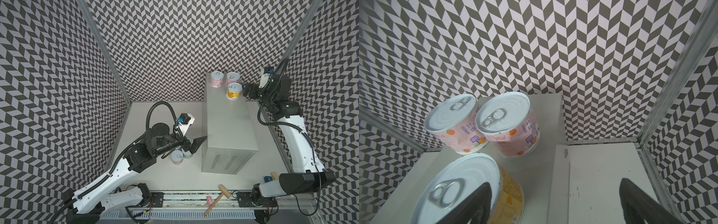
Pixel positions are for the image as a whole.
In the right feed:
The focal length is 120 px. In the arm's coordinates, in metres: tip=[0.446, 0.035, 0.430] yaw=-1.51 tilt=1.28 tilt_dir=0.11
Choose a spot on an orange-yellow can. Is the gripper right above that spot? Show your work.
Orange-yellow can: pixel (464, 190)
Where the gripper would land: (551, 190)
Error right in the picture ≈ -0.076 m
Error up in the picture ≈ 0.005 m
Picture right, in the arm's axes = (cos(yaw), sin(yaw)) = (cos(-1.51), sin(-1.51)) = (0.061, -0.998)
Picture up, in the arm's axes = (-sin(yaw), cos(yaw)) = (0.998, 0.061)
Move = error right × picture right + error up × picture up = -0.076 × (0.061, -0.998) + 0.005 × (0.998, 0.061) = (0.000, 0.076) m
Goal = tip + move = (0.446, 0.035) + (0.000, 0.076) = (0.446, 0.111) m
Length of the move = √(0.000² + 0.076²) = 0.076 m
Lined up (within 0.02 m)? 0.076 ≥ 0.02, so no
